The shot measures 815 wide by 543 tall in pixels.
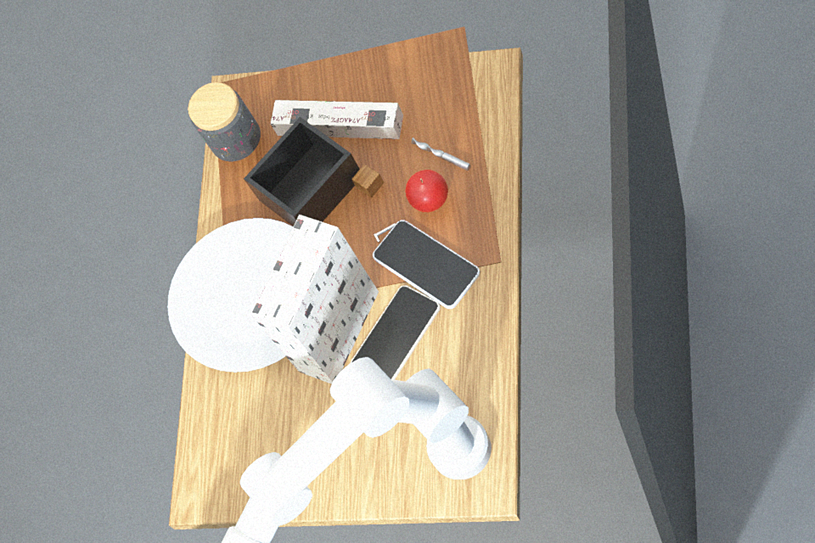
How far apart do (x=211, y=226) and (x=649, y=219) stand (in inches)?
28.49

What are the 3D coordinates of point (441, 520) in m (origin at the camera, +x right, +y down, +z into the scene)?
(0.047, 0.346, 2.209)

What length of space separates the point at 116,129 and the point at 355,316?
4.164 feet

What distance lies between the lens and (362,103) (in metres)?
2.444

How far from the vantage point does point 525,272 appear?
303.6cm

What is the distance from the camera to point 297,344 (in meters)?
2.174

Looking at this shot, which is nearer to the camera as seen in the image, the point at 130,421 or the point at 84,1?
the point at 130,421

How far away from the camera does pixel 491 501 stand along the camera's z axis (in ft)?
7.183

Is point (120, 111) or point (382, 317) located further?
point (120, 111)

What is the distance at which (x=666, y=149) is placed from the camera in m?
2.575

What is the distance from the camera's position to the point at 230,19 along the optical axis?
3.434 meters

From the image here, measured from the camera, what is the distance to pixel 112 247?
10.734ft

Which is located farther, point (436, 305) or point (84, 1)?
point (84, 1)

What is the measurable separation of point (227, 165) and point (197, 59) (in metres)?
0.968

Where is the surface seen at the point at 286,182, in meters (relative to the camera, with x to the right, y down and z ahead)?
(-0.187, -0.137, 2.462)

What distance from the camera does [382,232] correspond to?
7.834ft

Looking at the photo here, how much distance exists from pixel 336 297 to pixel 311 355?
0.288 ft
